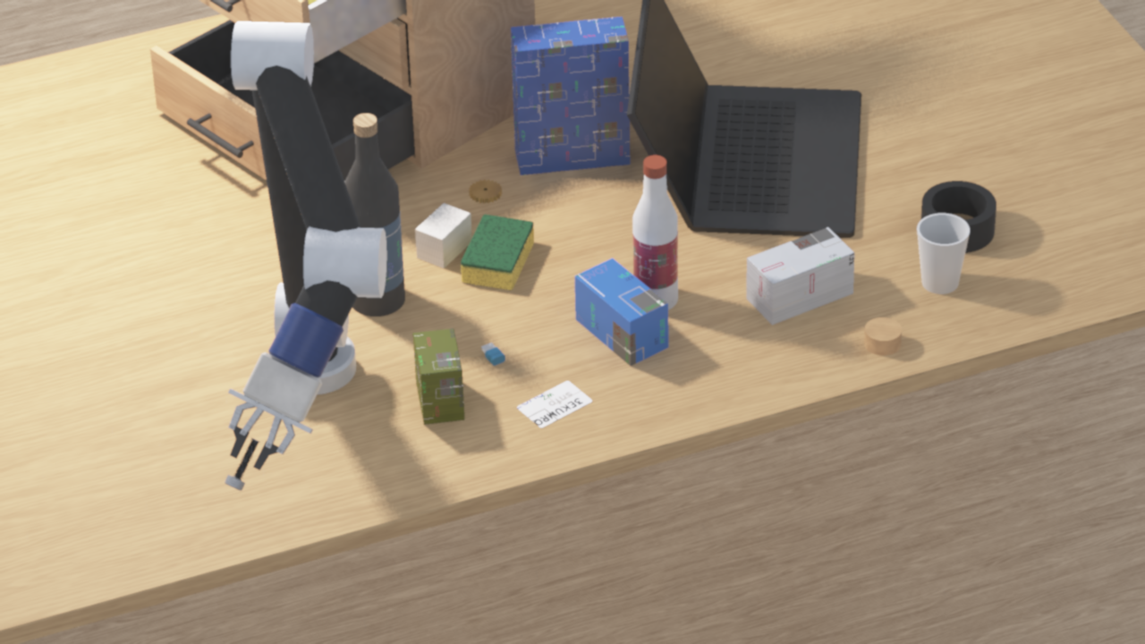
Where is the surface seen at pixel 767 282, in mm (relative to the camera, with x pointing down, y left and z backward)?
(-53, -261, -4799)

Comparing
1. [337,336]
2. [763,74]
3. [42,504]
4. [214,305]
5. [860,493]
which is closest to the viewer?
[337,336]

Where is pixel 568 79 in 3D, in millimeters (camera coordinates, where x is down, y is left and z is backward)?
(-338, 6, -5007)

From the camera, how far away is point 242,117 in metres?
5.049

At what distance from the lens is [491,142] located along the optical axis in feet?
16.943

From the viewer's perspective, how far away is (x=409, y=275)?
493.2 centimetres

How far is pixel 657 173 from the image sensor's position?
4730mm

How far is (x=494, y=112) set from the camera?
517.9 cm

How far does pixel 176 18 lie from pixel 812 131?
1998mm

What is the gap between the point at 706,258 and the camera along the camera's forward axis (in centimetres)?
494.9

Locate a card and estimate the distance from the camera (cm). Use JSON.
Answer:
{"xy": [554, 404], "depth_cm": 471.4}

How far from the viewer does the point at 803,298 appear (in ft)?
15.862

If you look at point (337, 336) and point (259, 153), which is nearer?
point (337, 336)

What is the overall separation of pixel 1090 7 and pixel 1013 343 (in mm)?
806

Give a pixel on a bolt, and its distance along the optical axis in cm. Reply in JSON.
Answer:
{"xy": [246, 460], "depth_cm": 420.4}

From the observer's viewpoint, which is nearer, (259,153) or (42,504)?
(42,504)

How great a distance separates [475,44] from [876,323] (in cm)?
72.8

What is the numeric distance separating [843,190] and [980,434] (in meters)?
0.916

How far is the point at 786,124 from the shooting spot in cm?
516.2
